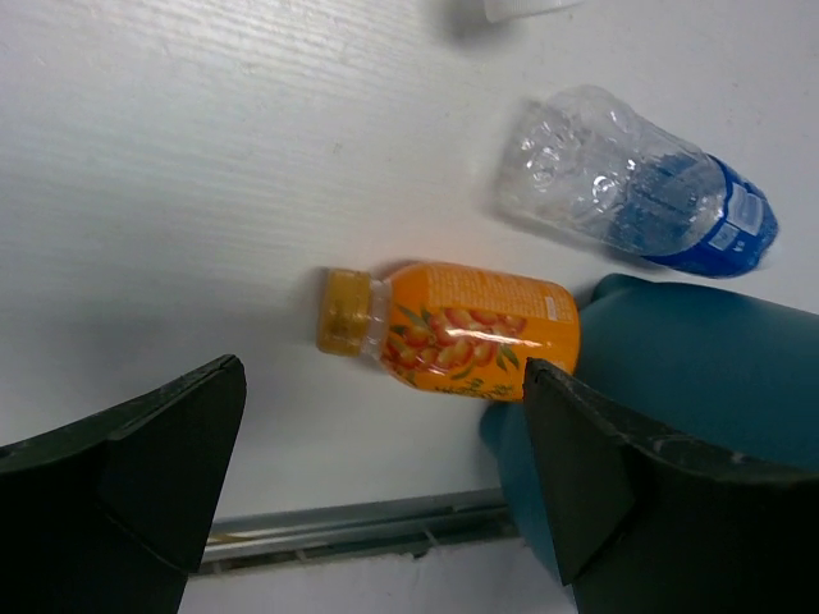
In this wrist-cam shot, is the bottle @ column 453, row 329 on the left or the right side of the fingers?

right

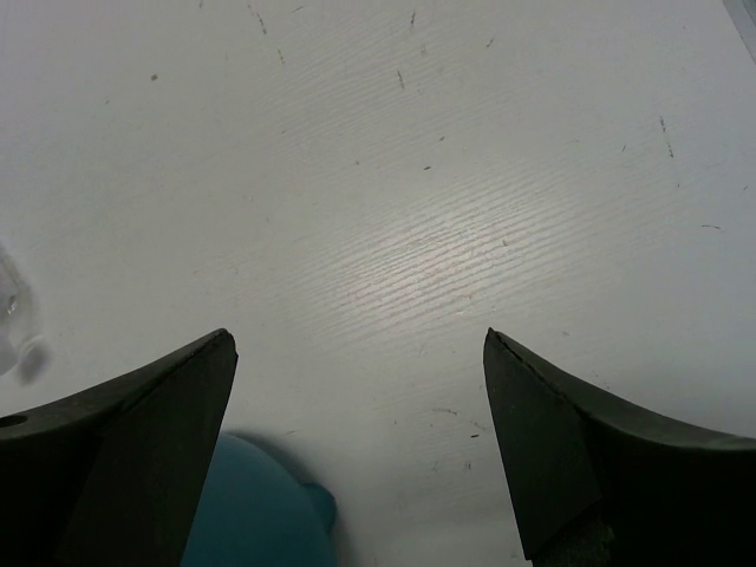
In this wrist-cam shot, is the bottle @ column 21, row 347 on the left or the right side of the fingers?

left

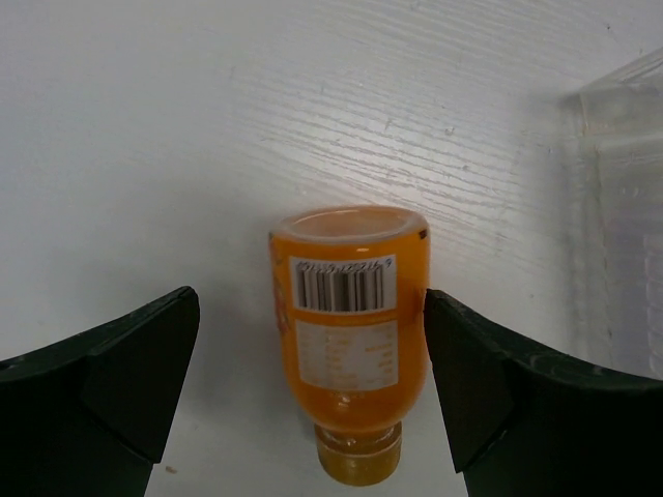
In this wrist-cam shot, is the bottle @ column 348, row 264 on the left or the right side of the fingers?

right

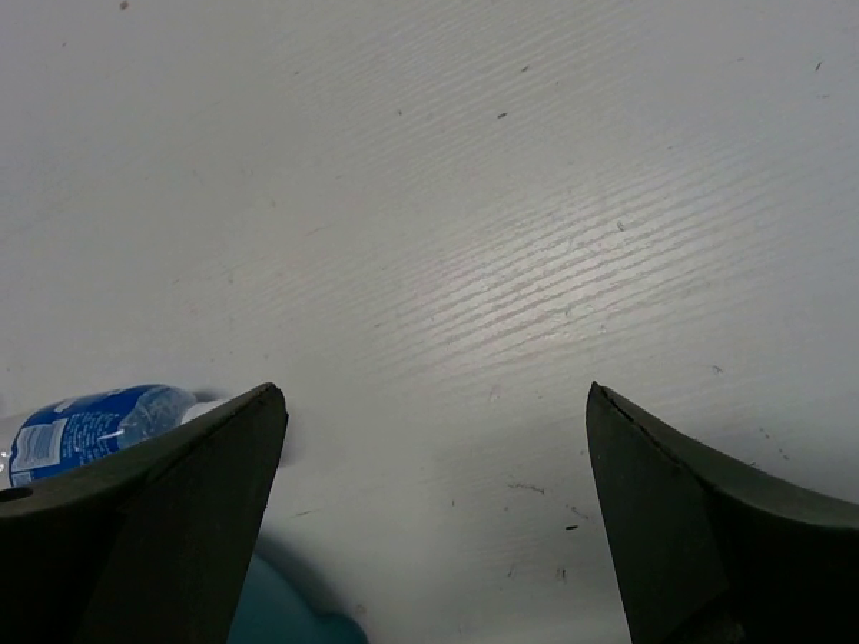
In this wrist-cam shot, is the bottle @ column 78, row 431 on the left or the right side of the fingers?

left

